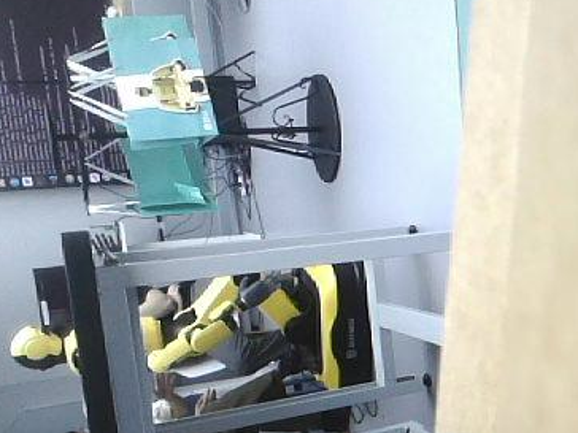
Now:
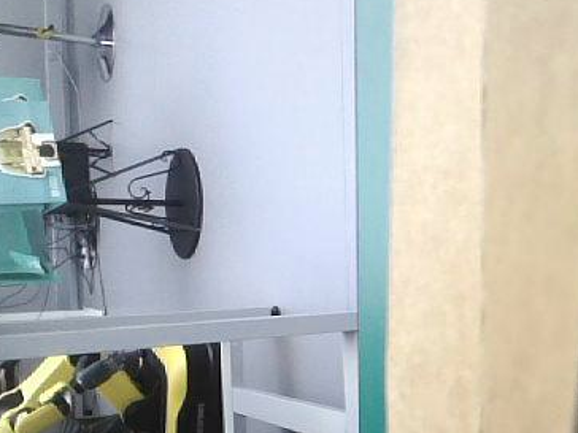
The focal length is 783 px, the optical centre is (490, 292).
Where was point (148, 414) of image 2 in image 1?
[305, 329]
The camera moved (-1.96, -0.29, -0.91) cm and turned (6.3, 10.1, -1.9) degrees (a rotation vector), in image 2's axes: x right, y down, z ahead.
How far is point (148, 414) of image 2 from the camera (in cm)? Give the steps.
Match in image 1: (305, 329)
Lens distortion: small
Corrected for the turn = (305, 329) rotated by (-6.3, -10.1, 1.9) degrees = (145, 412)
Shift in x = 145 - 148 = -3 px, too small to triangulate
Depth by eye ≈ 340.9 cm
